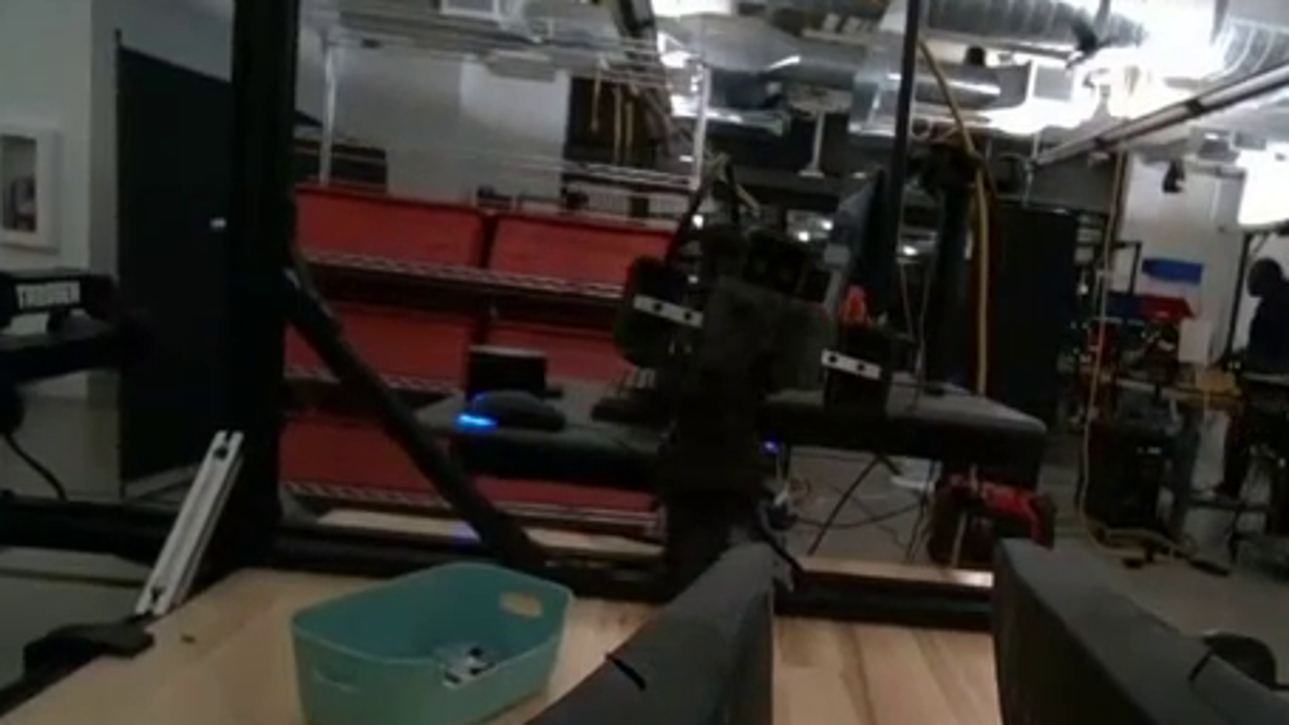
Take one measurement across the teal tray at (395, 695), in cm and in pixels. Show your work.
Real size ≈ 15.8 cm
Edges: (302, 700), (564, 615)
Apparent size = √((564 - 302)² + (700 - 615)²) = 275 px
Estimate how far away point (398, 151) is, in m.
4.584
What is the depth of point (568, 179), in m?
4.700
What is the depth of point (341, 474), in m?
2.462
